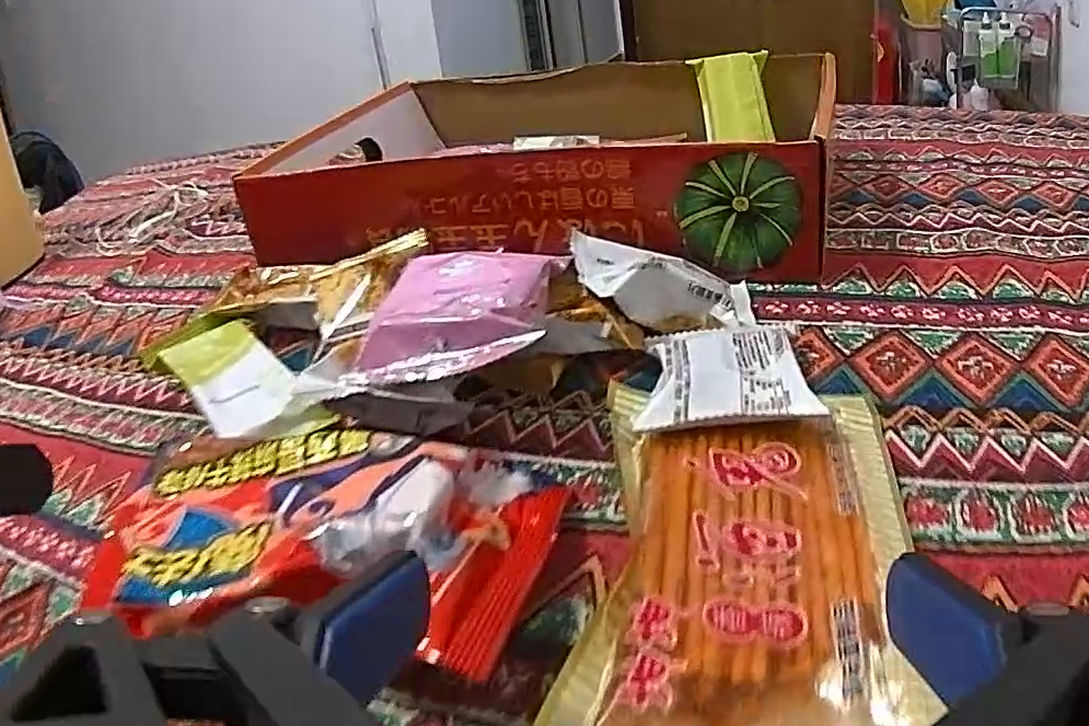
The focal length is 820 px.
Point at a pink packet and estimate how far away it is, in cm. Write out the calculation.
Position in the image: (454, 314)
Edge pixels: (369, 324), (547, 306)
Size in pixels = √((547 - 369)² + (324 - 306)²) = 179 px
True size ≈ 6.5 cm
Depth = focal length × true size / size in pixels = 820 × 6.5 / 179 = 29.8 cm
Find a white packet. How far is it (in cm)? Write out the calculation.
Position in the image: (668, 295)
Edge pixels: (576, 269), (754, 318)
Size in pixels = √((754 - 576)² + (318 - 269)²) = 185 px
True size ≈ 7.9 cm
Depth = focal length × true size / size in pixels = 820 × 7.9 / 185 = 35.0 cm
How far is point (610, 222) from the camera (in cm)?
38.4
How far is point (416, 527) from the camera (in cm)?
20.2
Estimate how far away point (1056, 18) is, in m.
1.733
